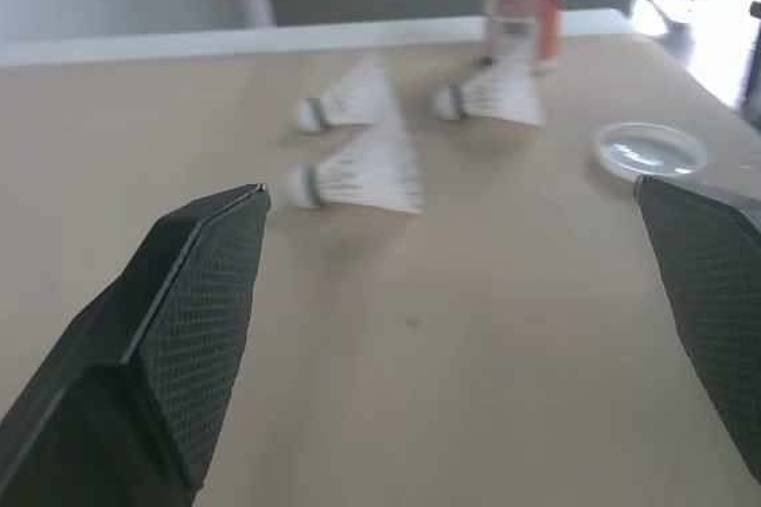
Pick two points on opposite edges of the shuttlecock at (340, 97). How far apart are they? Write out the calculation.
True size ≈ 7.5 cm
Endpoints: (295, 111), (389, 83)
Apparent size = sqrt((389 - 295)^2 + (111 - 83)^2) = 98 px
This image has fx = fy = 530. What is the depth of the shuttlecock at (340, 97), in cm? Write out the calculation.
Distance from the camera = focal length * true size / apparent size = 530 * 7.5 / 98 = 40.6 cm
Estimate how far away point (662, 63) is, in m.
0.512
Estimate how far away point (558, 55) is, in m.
0.520
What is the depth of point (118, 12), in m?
0.874
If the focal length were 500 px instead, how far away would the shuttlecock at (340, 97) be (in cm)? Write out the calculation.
Distance from the camera = focal length * true size / apparent size = 500 * 7.5 / 98 = 38.3 cm
